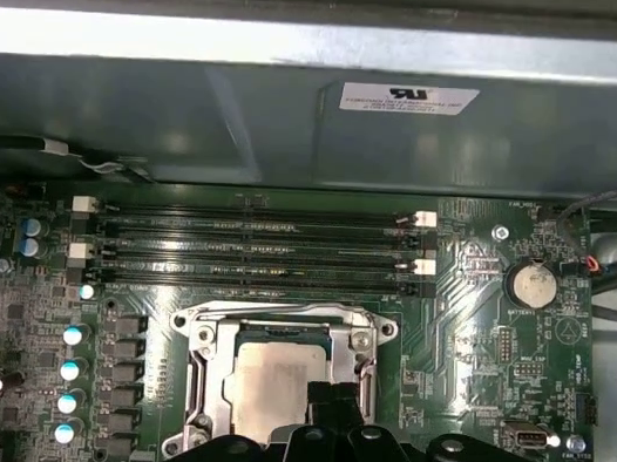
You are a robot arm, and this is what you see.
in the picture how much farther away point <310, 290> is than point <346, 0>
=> Around 143 millimetres, I think.
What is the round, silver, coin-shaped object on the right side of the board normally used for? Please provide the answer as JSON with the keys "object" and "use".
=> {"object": "coin-cell battery", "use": "keeping the real-time clock running and preserving firmware settings when the computer is without power"}
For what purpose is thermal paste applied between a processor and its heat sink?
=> It fills tiny air gaps so that heat passes more efficiently from the processor to the heat sink.
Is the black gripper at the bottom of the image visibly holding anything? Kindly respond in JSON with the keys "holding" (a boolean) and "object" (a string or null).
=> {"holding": false, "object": null}
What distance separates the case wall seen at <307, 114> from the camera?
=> Looks like 122 millimetres.
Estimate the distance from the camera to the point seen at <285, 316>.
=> The camera is 209 millimetres from the point seen at <285, 316>.
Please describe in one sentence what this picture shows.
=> The picture shows a view from above of a green computer motherboard inside a metal case, with a processor in its socket, a row of memory slots, a round coin-cell battery, and part of a black gripper at the bottom edge.
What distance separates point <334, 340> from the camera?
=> I'd estimate 204 millimetres.
